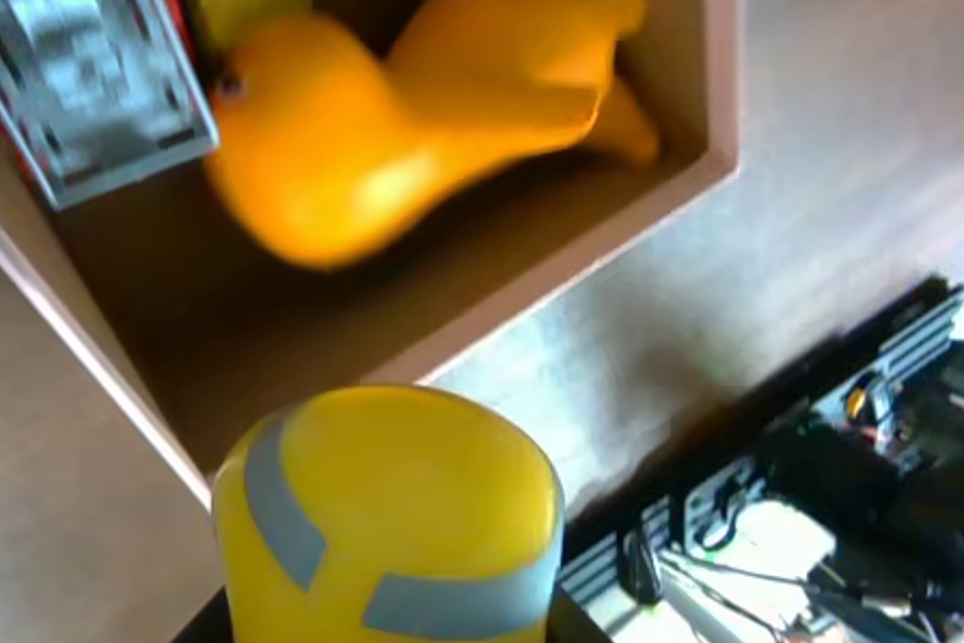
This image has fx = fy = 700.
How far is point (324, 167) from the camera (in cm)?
18.3
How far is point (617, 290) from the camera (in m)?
0.37
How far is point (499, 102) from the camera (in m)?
0.19
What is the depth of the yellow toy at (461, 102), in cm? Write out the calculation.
Real span ≈ 11.9 cm
Edge pixels: (207, 170), (612, 62)
Apparent span = √((612 − 207)² + (170 − 62)²) = 419 px
Distance from the camera = focal length × real span / apparent span = 700 × 11.9 / 419 = 19.9 cm
